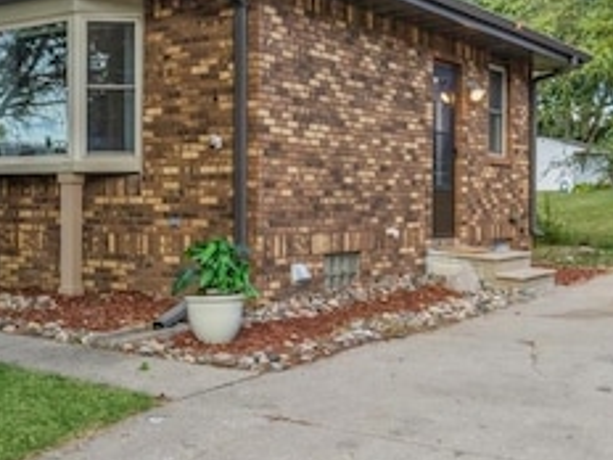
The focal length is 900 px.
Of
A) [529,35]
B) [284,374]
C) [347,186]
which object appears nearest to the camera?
[284,374]

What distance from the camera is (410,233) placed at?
416 inches

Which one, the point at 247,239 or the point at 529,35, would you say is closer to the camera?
the point at 247,239

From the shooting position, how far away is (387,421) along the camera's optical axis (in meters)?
4.78

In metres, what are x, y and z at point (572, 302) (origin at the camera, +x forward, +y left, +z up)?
(9.76, -2.53, -0.72)

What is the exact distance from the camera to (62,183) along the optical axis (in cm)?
834

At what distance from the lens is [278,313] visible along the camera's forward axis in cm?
787

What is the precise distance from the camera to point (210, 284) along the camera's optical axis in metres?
6.50

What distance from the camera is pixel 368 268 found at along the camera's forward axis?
9696 mm

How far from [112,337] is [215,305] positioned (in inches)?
31.6

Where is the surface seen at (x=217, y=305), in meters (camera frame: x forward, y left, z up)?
(6.42, 0.63, -0.53)

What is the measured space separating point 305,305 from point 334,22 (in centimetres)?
280

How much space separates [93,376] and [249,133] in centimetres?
305

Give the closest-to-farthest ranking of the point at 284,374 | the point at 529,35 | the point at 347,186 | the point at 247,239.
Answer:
the point at 284,374, the point at 247,239, the point at 347,186, the point at 529,35

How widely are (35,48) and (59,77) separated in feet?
1.38

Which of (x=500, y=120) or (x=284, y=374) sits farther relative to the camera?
(x=500, y=120)

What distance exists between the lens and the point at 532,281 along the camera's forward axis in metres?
10.9

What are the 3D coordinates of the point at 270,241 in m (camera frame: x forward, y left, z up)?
(7.98, 0.33, -0.10)

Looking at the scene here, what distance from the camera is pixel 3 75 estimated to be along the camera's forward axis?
8.58m

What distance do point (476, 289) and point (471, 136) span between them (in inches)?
96.9

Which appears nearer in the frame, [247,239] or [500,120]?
[247,239]

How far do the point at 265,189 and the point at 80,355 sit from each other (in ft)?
8.38

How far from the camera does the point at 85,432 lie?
14.3ft
